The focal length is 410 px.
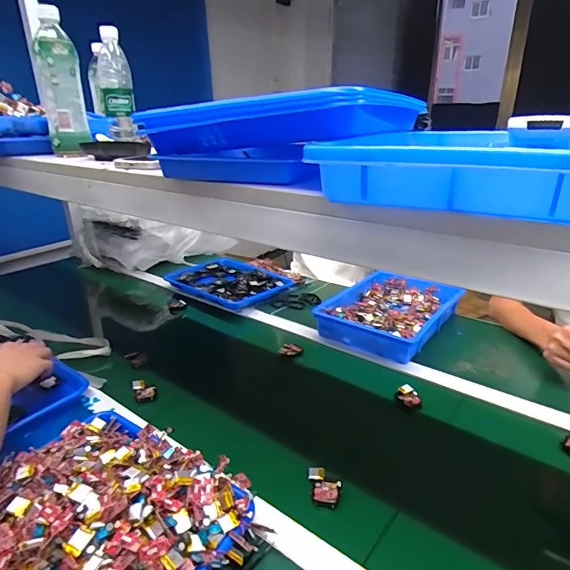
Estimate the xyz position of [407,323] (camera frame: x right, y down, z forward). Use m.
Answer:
(0.275, 0.086, 0.928)

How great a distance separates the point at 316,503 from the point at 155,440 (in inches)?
9.11

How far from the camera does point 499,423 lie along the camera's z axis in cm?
69.0

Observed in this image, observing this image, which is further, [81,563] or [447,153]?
[81,563]

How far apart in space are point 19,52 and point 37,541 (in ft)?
3.795

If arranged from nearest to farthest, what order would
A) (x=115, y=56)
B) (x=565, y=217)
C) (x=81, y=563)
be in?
(x=565, y=217), (x=81, y=563), (x=115, y=56)

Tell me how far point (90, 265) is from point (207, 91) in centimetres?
132.7

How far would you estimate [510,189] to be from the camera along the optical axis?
26.0cm

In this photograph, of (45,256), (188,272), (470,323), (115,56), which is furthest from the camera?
(45,256)

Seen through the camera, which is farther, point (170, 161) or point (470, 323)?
point (470, 323)

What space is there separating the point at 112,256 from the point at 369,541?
1.075 m

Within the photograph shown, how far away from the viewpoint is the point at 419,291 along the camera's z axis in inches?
43.10

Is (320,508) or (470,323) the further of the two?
(470,323)

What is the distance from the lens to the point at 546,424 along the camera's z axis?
685 millimetres

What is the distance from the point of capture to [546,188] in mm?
247

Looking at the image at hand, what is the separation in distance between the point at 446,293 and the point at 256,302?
1.621ft

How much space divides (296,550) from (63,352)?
0.615 meters

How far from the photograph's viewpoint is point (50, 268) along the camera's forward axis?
139.0cm

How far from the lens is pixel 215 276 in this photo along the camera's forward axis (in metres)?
1.207

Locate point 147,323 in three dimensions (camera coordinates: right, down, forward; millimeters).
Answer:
(-468, 130, 1403)

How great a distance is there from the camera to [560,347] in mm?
750

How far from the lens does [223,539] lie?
1.541 feet

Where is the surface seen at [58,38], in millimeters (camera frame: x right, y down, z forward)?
(-334, -363, 611)
